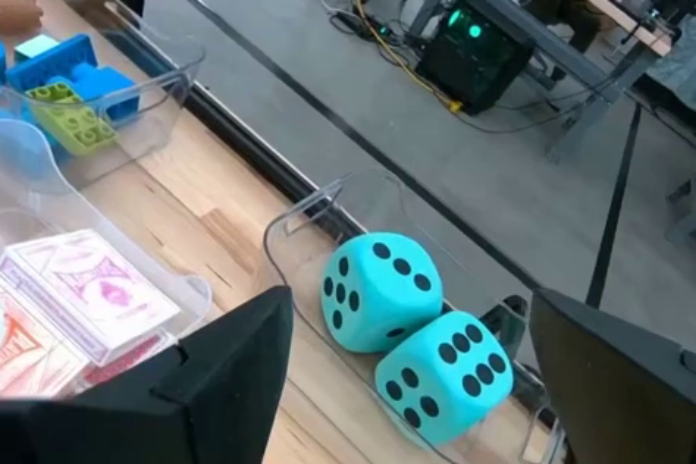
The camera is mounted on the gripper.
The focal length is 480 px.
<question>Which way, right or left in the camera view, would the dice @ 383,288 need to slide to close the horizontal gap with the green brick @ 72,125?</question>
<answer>Left</answer>
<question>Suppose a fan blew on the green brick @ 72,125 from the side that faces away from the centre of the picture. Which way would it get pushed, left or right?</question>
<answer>Right</answer>
